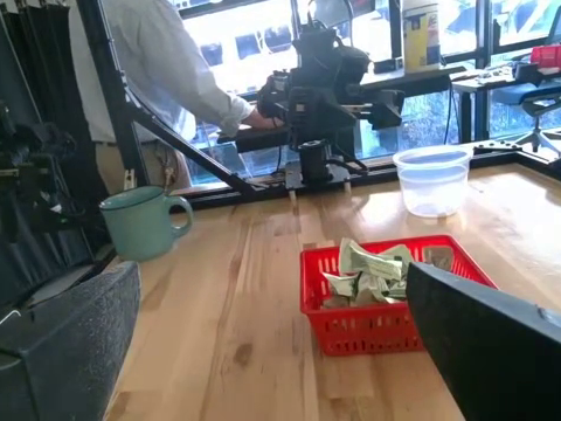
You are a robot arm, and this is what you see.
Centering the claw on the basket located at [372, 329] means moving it 9.8 centimeters to the right and 14.6 centimeters down.
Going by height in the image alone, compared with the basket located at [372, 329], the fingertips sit higher.
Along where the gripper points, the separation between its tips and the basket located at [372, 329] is 16.6 centimeters.
